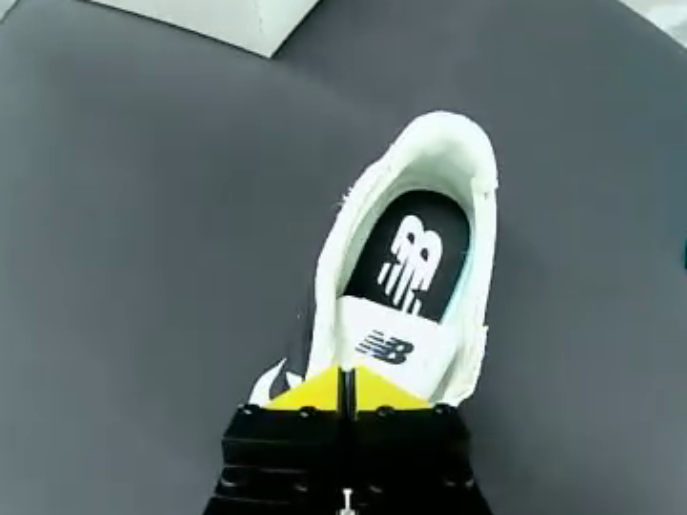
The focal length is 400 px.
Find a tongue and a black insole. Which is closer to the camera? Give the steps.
Tongue: pixel (399, 346), depth ~ 13.8 cm
Black insole: pixel (411, 260), depth ~ 22.7 cm
Compare the depths: 13.8 < 22.7
Answer: tongue
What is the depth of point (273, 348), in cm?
25.3
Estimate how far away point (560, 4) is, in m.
0.34
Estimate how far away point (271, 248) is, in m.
0.27
